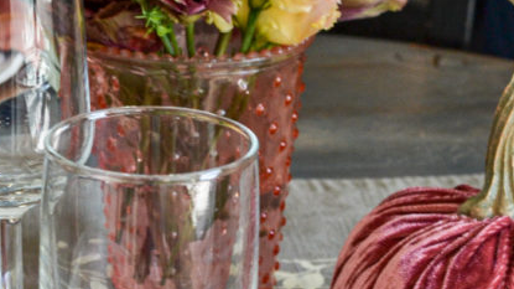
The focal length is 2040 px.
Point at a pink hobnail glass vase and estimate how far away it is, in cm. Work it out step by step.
Location: (230, 97)
Endpoints: (114, 46), (287, 191)
Apparent span = √((287 − 114)² + (191 − 46)²) = 226 px
Real span ≈ 9.3 cm
Distance = focal length × real span ÷ apparent span = 2040 × 9.3 ÷ 226 = 83.9 cm
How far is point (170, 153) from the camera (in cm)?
70.8
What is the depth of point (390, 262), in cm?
79.9
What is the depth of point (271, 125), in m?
0.857
